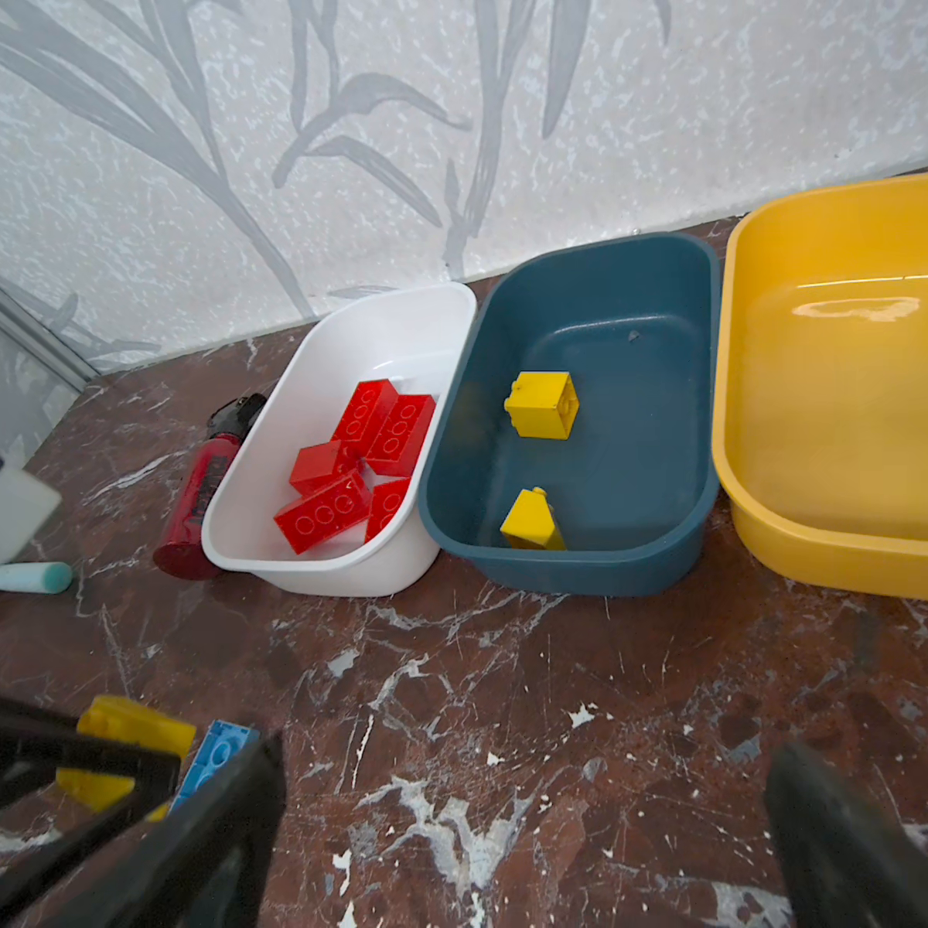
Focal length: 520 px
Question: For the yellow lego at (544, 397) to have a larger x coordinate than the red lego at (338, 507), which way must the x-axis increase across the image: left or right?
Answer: Right

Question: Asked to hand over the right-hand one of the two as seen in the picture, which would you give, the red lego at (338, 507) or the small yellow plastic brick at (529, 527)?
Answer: The small yellow plastic brick

